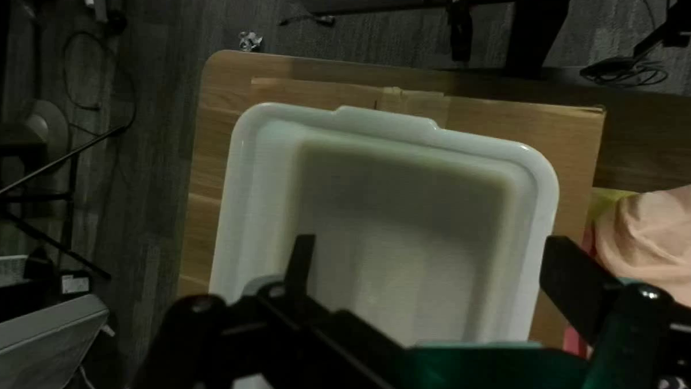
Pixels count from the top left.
(1) Compute the depth of the spot at 528,194 in camera coordinates.
Solution: About 0.32 metres.
(2) I want to know how far the spot at 528,194 is from the spot at 668,276.
Solution: About 0.40 metres.
(3) is the spot at 448,52 closer than 2 metres to the camera
Answer yes or no.
Solution: Yes.
(4) What's the depth to the spot at 668,276?
Solution: About 0.56 metres.
(5) I need to know: is the spot at 61,91 over 1 metre from the camera? Answer yes or no.
Solution: Yes.
(6) Tell which is farther away: the spot at 305,276 or the spot at 260,32.
Solution: The spot at 260,32.
(7) Report the point-to-point distance between the spot at 305,276 and the spot at 61,91.
Solution: About 2.34 metres.
(8) How far back from the lens is the spot at 180,205?
Solution: About 1.79 metres.
